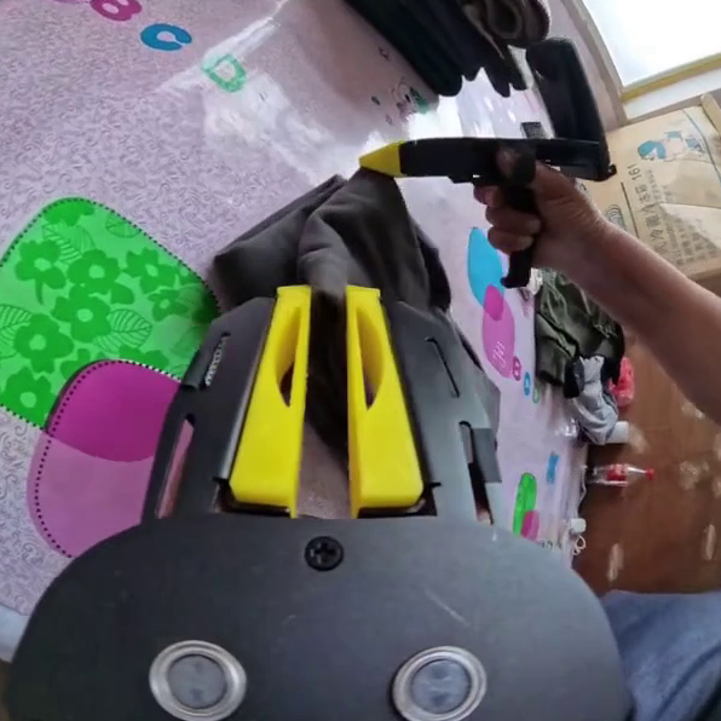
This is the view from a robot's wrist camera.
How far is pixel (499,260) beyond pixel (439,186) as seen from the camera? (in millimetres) 139
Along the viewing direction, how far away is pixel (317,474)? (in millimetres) 293
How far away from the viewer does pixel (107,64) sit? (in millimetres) 148
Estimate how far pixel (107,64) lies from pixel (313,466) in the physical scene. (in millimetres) 382
